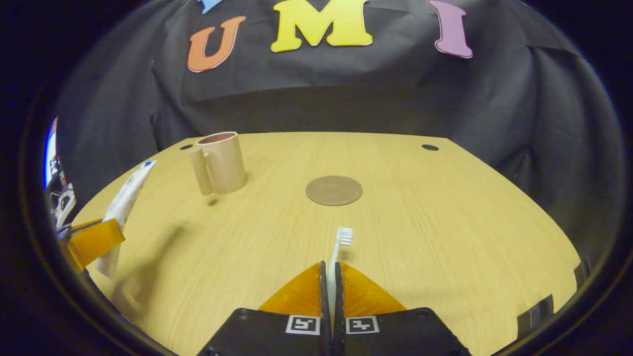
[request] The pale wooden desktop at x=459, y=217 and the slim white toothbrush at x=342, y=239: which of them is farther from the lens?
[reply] the pale wooden desktop
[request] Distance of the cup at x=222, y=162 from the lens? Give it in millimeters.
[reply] 316 millimeters
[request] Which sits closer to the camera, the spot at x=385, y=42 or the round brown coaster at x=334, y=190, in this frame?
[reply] the round brown coaster at x=334, y=190
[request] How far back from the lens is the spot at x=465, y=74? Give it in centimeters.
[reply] 46.5 centimeters
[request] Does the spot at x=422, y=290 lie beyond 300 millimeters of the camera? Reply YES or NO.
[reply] NO
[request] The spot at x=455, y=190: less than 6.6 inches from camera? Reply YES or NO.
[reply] NO
